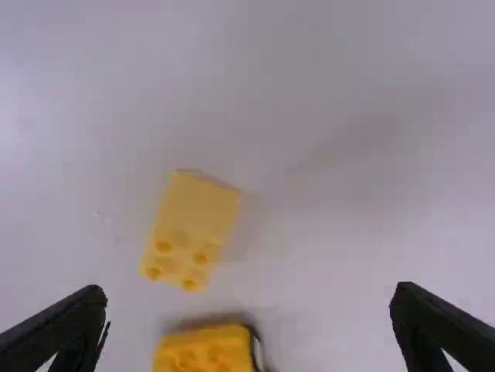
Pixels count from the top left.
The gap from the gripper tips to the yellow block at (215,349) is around 87 millimetres.
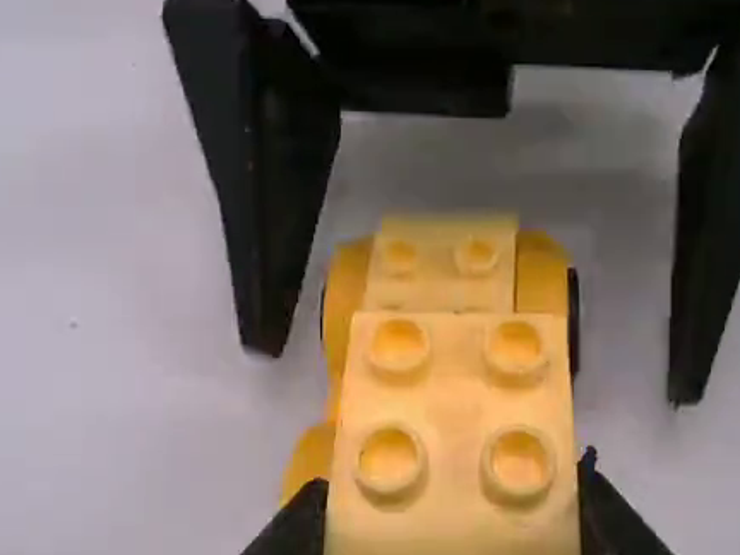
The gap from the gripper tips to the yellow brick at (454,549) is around 16 millimetres.
